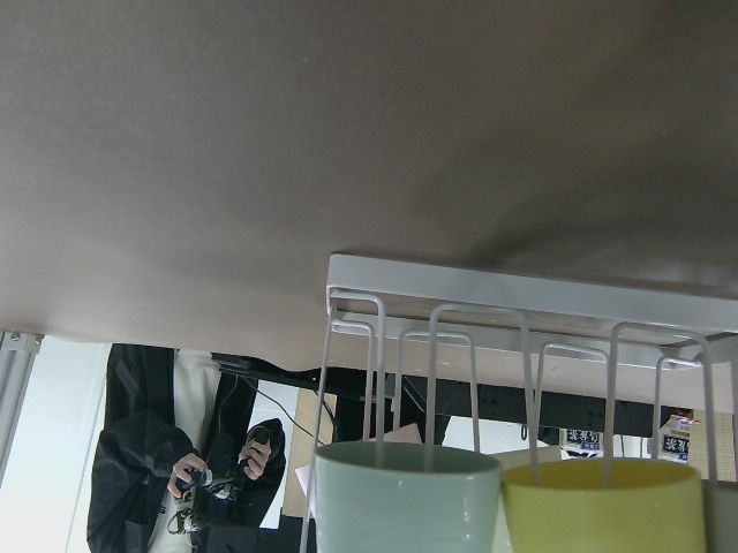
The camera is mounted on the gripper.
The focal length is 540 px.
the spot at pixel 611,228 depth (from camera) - 17.0 centimetres
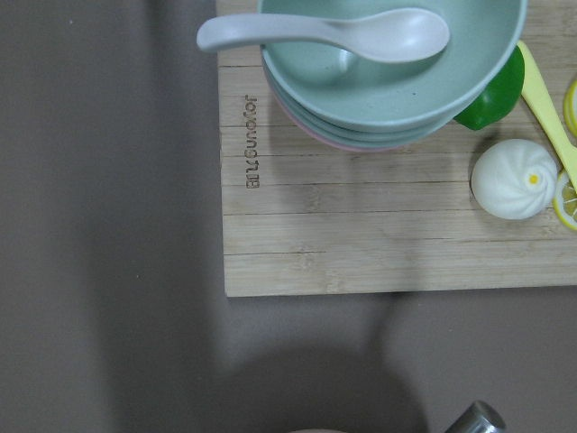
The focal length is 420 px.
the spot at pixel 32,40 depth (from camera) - 31.9 centimetres
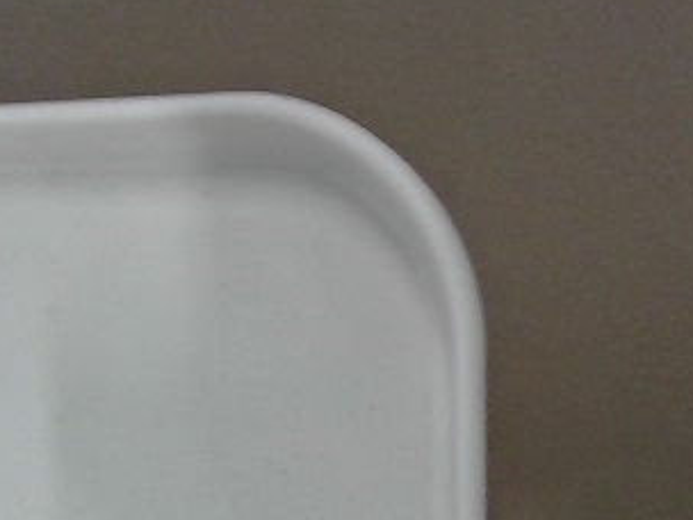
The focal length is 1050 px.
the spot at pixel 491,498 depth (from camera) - 20.7 centimetres
